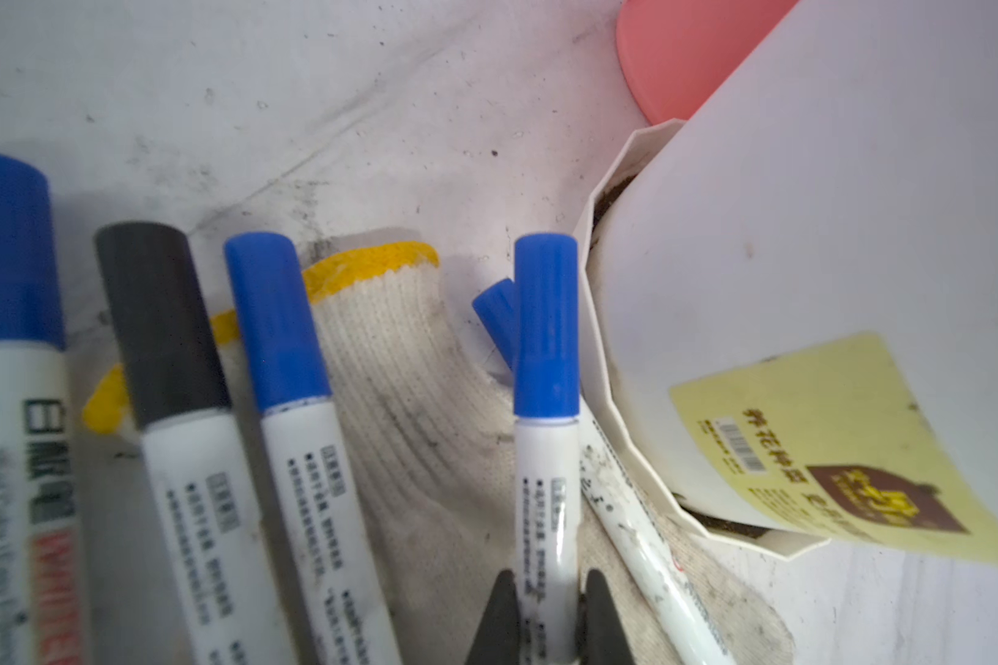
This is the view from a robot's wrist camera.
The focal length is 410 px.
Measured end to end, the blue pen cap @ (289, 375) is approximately 34 millimetres.
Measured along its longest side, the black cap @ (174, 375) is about 34 millimetres.
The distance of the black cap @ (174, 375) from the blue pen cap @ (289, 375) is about 18 millimetres.
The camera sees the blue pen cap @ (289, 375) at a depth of 83 millimetres.
